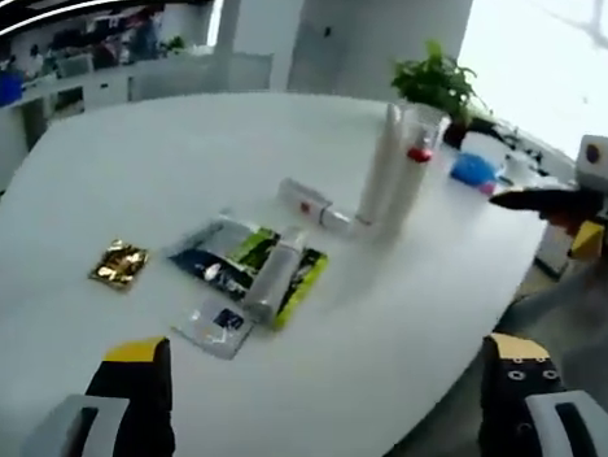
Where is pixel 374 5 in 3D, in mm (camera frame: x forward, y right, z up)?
(2106, 699, 2323)

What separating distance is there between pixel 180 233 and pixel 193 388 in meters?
0.197

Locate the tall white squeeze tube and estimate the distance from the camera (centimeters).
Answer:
(383, 170), 29.8 centimeters

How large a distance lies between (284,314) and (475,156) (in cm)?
64.3

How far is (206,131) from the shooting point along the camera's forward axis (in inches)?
24.04

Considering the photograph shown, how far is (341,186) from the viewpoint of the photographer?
484mm

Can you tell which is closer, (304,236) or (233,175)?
(304,236)

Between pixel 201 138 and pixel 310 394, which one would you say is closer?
pixel 310 394

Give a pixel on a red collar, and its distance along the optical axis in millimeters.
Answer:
(418, 156), 309 millimeters

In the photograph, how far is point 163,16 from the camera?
135.93 inches

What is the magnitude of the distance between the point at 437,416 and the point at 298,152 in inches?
21.03

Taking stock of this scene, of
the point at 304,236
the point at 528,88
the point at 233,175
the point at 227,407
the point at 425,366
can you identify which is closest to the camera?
the point at 227,407

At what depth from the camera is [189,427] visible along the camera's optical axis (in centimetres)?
15.2

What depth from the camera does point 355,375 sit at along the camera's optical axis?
0.211 metres

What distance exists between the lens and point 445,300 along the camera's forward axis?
0.962 ft

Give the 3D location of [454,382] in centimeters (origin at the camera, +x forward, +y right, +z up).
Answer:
(20.7, 14.3, -15.0)

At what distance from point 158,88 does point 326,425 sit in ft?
4.299

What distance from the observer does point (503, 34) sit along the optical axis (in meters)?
1.350

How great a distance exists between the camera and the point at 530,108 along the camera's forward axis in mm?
1436

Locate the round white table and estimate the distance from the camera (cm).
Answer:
(109,178), 39.0 cm
